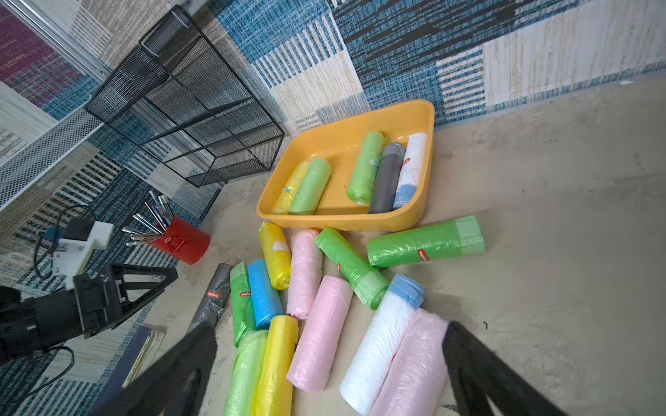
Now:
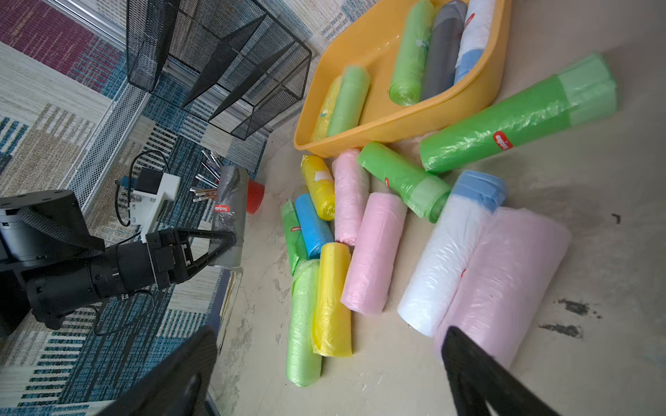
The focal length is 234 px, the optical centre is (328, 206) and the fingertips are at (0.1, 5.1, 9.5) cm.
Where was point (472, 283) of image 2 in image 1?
[399, 369]
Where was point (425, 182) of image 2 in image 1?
[369, 275]
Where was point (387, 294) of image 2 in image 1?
[329, 372]
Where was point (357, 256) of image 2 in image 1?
[307, 334]
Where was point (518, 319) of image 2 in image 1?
[429, 401]
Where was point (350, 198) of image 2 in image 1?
[305, 275]
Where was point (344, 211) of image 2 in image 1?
[299, 286]
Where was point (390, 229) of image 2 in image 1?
[338, 311]
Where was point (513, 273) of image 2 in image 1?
[426, 363]
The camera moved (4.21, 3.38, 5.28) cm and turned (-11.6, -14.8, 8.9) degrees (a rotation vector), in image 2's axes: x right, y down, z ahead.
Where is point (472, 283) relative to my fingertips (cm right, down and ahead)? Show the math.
In image 1: (399, 369)
Lens distortion: small, but non-square pixels can throw off triangulation
Depth by eye ≈ 18.8 cm
Right of the camera ≈ 11.6 cm
Down from the camera ≈ 5.8 cm
Offset = (right, down, depth) − fingertips = (11.6, 5.8, 18.8) − (0.1, 5.1, 9.5) = (11.5, 0.7, 9.3) cm
Between the fingers? no
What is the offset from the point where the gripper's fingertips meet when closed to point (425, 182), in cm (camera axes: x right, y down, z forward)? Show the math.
In image 1: (369, 275)
Lens distortion: small, but non-square pixels can throw off triangulation
Depth by eye ≈ 26.1 cm
Right of the camera ≈ 10.8 cm
Down from the camera ≈ -2.5 cm
Offset = (right, down, depth) − fingertips = (10.8, -2.5, 26.1) − (0.1, 5.1, 9.5) = (10.7, -7.6, 16.6) cm
Between the fingers? no
